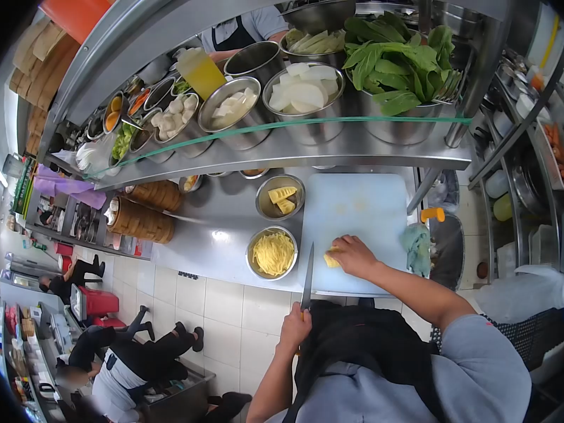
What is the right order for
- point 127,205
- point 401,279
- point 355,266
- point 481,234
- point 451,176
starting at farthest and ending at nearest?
1. point 481,234
2. point 451,176
3. point 127,205
4. point 355,266
5. point 401,279

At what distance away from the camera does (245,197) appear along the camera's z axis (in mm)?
857

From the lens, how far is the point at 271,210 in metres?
0.77

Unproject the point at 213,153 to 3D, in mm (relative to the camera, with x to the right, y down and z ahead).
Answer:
(-153, -130, 455)

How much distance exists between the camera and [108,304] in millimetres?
1883

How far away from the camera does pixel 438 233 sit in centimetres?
104.0

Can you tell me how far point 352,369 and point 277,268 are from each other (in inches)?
15.87

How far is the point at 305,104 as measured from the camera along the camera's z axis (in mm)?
255

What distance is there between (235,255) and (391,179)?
0.63 m

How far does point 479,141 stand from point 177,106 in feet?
6.12

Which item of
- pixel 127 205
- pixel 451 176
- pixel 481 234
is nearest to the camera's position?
pixel 127 205

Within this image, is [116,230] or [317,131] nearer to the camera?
[317,131]

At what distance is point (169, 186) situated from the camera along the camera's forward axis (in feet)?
2.95

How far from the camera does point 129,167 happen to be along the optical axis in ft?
1.87

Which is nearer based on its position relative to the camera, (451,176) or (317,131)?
(317,131)

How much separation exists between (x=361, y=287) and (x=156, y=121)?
2.266 feet

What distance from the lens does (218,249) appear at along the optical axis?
33.43 inches

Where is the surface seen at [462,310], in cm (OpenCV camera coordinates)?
(36.2, 19.9, 28.8)

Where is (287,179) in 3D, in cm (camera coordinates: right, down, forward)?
(1.7, -11.2, 75.4)

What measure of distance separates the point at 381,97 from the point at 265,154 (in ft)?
0.83

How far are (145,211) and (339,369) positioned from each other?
0.89m

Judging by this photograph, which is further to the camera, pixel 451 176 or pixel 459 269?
pixel 451 176

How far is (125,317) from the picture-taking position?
1842mm
